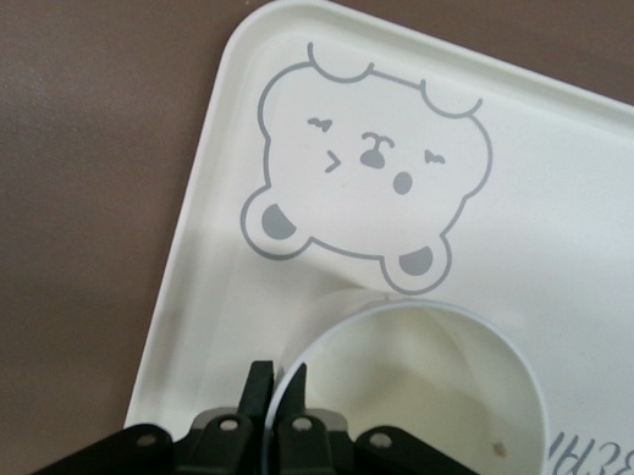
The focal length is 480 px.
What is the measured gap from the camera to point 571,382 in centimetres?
22.4

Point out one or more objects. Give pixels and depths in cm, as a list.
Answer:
- tray (572, 210): 21.4 cm
- cup (437, 393): 19.7 cm

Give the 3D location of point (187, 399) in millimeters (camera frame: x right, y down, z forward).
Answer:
(-55, 68, 199)

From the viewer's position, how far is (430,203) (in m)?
0.205

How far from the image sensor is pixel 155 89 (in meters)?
0.189

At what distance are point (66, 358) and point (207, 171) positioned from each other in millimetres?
98

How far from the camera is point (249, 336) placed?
201mm

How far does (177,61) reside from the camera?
0.619 ft

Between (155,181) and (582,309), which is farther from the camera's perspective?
(582,309)

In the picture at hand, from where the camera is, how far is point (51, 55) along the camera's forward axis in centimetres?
18.2

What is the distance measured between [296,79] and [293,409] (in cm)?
12.7

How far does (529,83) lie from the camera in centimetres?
20.5

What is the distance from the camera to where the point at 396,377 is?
0.682ft

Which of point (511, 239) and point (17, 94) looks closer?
point (17, 94)

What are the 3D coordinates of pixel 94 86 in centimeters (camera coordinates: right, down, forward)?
(-8.9, -6.1, 18.6)

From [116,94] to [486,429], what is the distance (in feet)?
0.627

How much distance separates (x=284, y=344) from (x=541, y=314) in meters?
0.118

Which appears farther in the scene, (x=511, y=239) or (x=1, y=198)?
(x=511, y=239)
